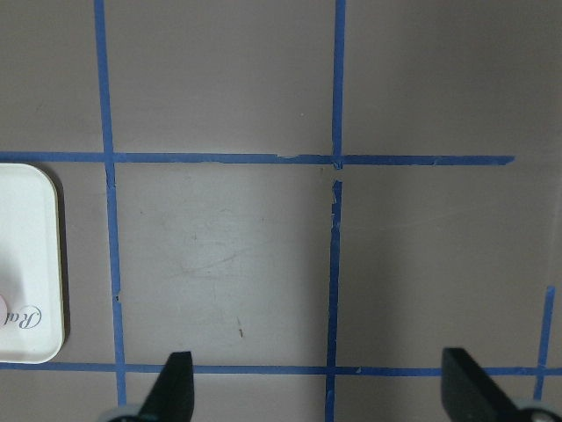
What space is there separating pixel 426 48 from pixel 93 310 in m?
0.455

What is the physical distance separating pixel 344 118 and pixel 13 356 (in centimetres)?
45.8

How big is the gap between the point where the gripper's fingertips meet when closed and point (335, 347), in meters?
0.324

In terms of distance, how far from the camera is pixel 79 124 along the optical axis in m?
0.425

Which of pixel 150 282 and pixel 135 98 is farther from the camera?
pixel 150 282

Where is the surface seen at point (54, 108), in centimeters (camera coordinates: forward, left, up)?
(42.3, 23.9, 10.8)

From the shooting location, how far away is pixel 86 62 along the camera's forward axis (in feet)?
1.362

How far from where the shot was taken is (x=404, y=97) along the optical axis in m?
0.419

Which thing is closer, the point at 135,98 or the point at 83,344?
the point at 135,98

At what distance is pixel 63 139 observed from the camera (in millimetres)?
428

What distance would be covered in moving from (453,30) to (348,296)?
0.298 metres

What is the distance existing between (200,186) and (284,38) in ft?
0.573

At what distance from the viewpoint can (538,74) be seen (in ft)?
1.362

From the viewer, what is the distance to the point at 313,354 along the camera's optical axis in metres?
0.467

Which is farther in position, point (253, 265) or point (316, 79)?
point (253, 265)

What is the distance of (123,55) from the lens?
414 millimetres

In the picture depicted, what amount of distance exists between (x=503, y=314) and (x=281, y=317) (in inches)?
9.85

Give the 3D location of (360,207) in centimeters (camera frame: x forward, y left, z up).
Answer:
(43.9, -8.3, 0.5)

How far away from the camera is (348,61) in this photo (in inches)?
16.28

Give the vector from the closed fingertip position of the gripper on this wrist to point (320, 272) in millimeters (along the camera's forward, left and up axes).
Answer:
(291, -28, -9)

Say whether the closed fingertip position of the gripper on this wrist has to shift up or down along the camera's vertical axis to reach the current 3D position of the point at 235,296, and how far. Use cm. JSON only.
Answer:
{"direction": "down", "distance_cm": 3.7}

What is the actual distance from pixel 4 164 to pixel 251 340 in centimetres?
32.6

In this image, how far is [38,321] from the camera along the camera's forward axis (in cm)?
45.8

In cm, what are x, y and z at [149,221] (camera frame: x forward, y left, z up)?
(44.2, 14.5, -1.0)

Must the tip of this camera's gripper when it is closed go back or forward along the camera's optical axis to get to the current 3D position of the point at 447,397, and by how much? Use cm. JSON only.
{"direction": "back", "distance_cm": 1.9}
